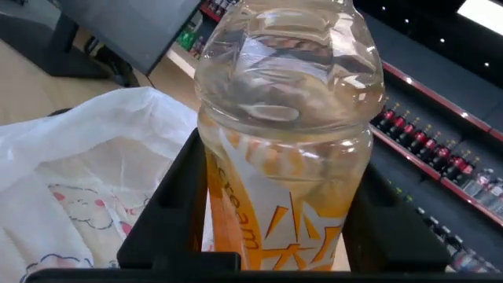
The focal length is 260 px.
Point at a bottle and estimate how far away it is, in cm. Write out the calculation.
Pixel: (421, 134)
Opposite edges: (411, 151), (428, 125)
Size in pixels = sqrt((428 - 411)^2 + (151 - 125)^2) = 31 px
Real size ≈ 19.9 cm
Depth = focal length * real size / size in pixels = 260 * 19.9 / 31 = 166.9 cm
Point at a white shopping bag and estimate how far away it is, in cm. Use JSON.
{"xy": [88, 157], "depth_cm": 38.7}
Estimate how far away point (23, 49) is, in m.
0.535
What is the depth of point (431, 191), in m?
1.630
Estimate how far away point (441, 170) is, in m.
1.551
